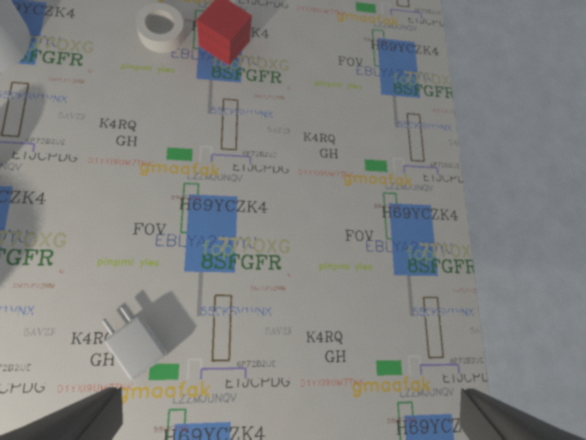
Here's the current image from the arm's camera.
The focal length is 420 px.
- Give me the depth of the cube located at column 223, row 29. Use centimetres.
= 45.5
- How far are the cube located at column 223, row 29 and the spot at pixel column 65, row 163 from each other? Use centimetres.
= 21.7
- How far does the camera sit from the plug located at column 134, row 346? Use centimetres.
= 38.2
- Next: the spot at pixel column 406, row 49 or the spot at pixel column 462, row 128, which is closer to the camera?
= spot at pixel column 406, row 49
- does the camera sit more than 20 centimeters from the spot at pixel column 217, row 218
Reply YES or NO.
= YES
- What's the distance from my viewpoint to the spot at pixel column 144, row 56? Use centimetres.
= 48.0
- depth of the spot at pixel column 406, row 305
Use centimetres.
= 44.9
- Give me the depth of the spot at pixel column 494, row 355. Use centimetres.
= 133.5
